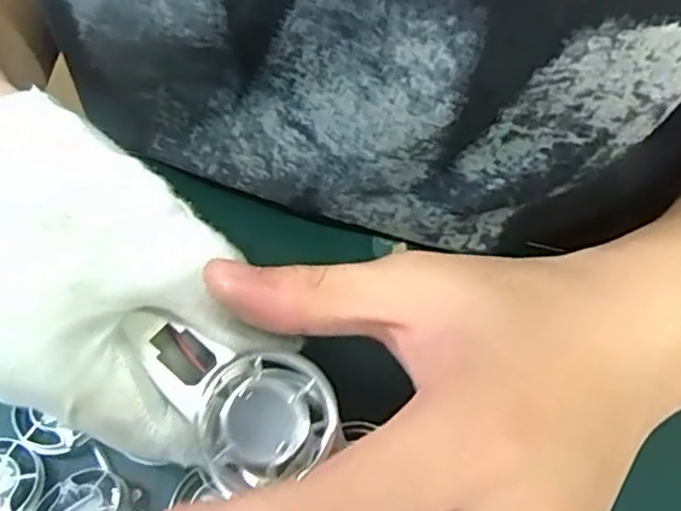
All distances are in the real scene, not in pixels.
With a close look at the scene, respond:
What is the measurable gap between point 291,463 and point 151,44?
0.156m

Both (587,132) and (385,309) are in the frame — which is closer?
(385,309)

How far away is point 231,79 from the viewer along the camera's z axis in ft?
0.871

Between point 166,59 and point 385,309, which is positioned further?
point 166,59

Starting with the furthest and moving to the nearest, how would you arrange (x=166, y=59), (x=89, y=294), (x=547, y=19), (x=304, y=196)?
(x=304, y=196) > (x=166, y=59) > (x=547, y=19) > (x=89, y=294)

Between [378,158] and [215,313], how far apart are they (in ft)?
0.327

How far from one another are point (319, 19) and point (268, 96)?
0.157 feet

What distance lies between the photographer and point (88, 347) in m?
0.178

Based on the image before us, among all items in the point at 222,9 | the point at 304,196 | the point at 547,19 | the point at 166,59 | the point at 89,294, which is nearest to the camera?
the point at 89,294

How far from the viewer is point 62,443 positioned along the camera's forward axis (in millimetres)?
251

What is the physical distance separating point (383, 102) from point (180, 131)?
0.111m

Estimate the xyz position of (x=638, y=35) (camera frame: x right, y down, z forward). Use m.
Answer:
(0.086, -0.064, 0.203)

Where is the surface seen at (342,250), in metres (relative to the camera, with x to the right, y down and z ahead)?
(0.000, -0.002, 0.317)

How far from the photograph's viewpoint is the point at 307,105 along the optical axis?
261mm

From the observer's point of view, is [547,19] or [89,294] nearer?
[89,294]

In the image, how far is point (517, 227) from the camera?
30.3cm

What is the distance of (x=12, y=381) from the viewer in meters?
0.173

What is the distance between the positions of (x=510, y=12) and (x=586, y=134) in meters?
0.061

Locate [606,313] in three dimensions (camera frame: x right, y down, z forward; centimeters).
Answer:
(7.4, 1.6, 19.8)

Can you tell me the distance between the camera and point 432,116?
23.5 cm

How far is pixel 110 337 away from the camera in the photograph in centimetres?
18.3

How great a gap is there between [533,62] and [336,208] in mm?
113

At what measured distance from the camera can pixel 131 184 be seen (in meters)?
0.190
